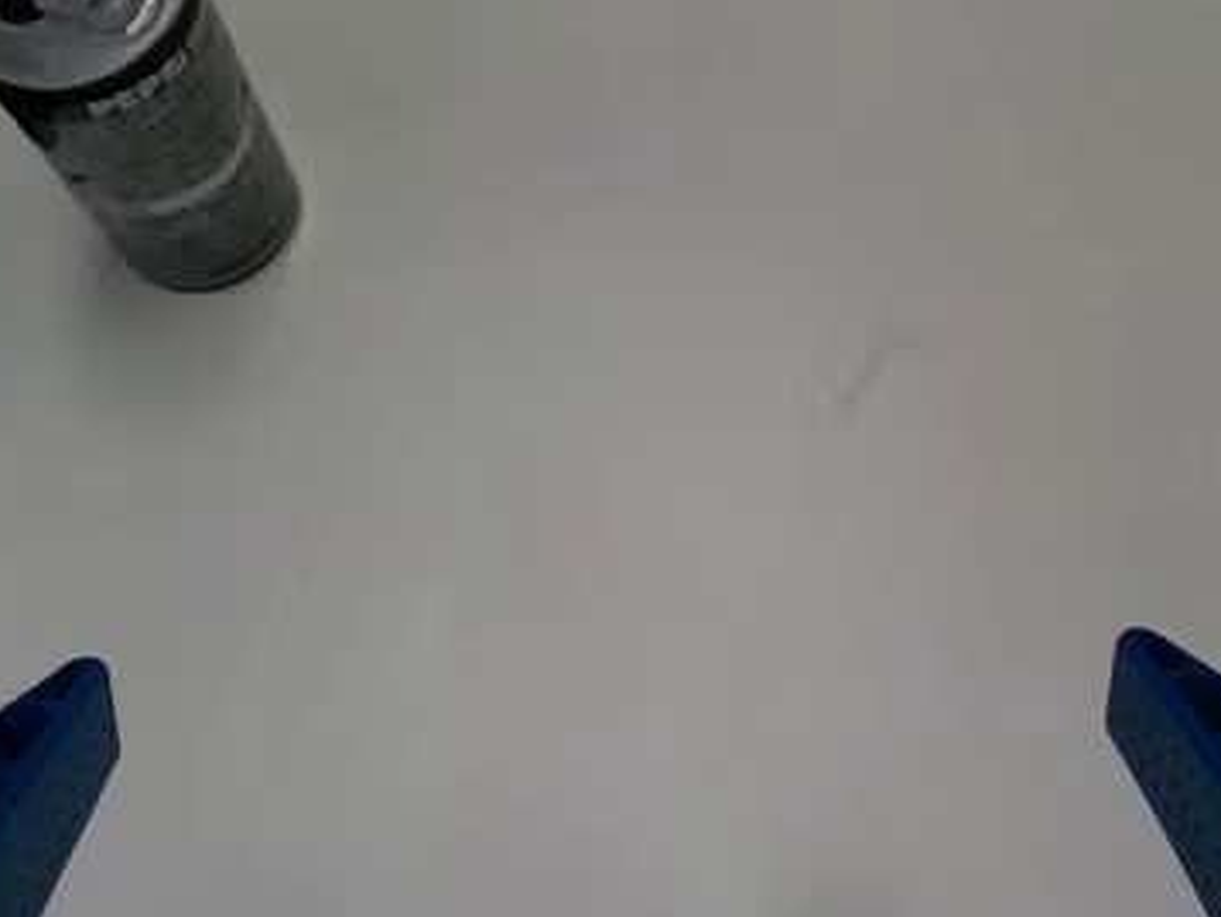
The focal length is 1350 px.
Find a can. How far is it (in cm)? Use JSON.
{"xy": [97, 32], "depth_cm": 27.3}
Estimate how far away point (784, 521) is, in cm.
32.7
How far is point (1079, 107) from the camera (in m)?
0.38
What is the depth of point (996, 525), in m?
0.33
